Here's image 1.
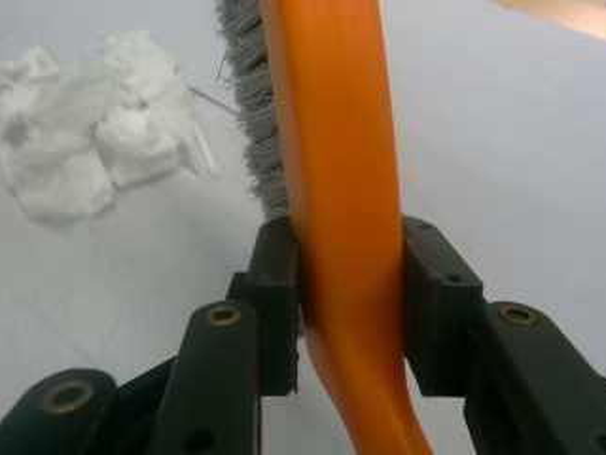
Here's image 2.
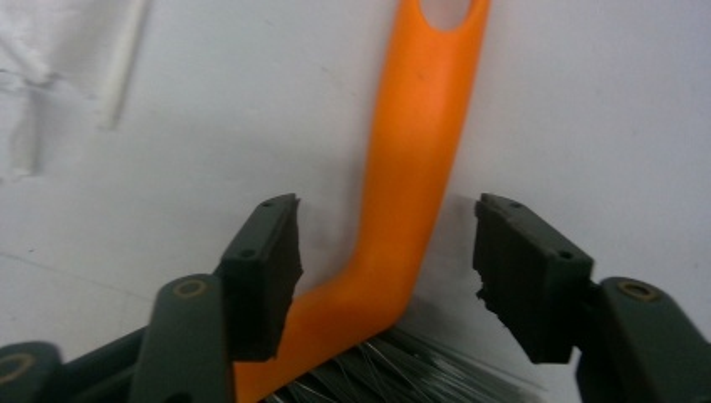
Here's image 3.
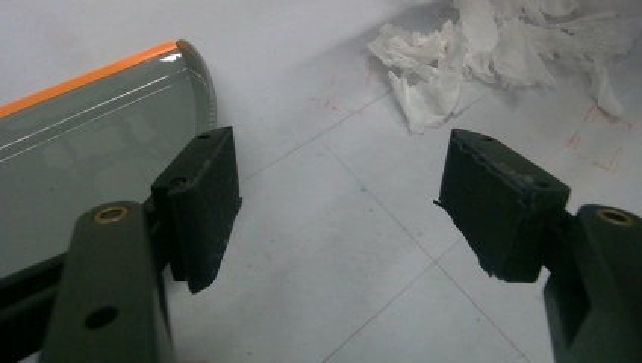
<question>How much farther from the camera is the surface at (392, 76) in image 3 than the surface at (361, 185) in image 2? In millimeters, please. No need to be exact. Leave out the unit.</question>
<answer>100</answer>
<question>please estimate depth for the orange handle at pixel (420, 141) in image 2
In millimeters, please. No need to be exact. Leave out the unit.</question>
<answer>97</answer>
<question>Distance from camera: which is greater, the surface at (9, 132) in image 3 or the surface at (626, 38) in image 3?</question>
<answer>surface at (626, 38) in image 3</answer>
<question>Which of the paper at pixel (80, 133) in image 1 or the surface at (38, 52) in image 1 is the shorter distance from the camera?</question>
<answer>paper at pixel (80, 133) in image 1</answer>
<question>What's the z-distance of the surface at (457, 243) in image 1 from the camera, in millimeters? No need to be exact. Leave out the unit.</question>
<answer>213</answer>
